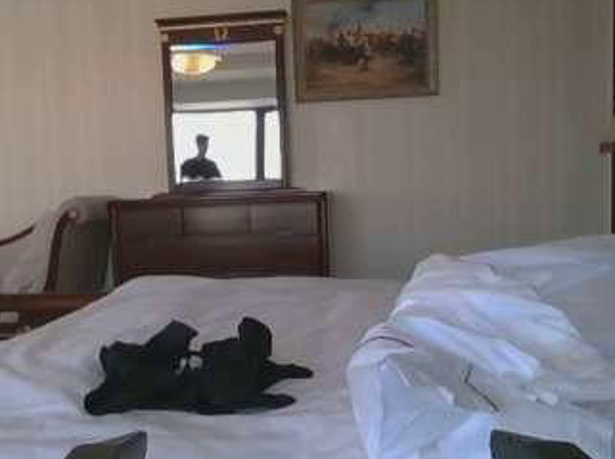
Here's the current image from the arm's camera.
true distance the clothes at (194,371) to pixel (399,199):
3.22 meters.
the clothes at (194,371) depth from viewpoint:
1.09 meters.
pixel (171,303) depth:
1.83 meters.
